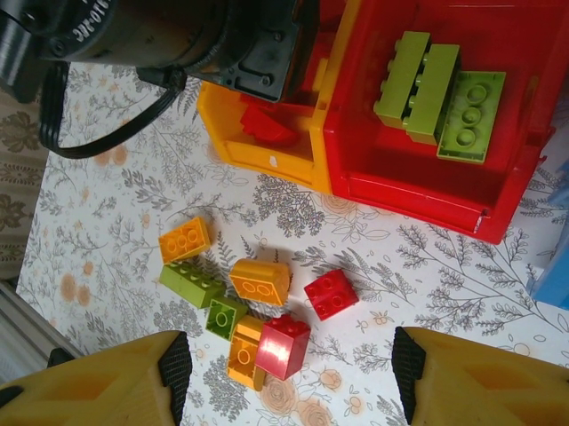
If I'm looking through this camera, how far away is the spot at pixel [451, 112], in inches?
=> 9.9 in.
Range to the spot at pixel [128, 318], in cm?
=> 43.0 cm.
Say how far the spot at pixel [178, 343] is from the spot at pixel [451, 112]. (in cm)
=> 24.6 cm.
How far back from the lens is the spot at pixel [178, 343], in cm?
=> 8.4 cm.
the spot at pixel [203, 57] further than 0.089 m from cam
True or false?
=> True.
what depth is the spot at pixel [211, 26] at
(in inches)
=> 5.6 in.
